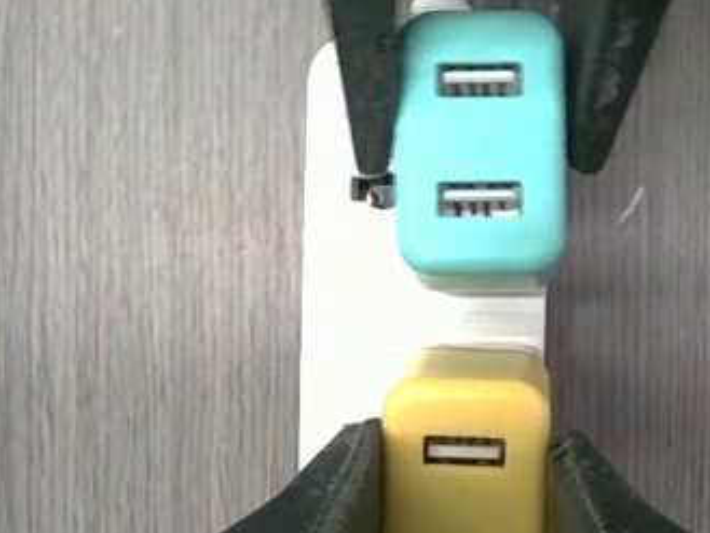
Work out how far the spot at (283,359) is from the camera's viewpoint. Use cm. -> It's 21.9 cm away.
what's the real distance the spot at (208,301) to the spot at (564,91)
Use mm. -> My estimate is 110 mm.
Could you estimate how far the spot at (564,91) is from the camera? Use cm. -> Close to 14.0 cm.
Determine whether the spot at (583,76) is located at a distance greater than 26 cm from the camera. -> No
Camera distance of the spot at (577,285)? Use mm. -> Estimated at 212 mm.
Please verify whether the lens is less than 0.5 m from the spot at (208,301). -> Yes
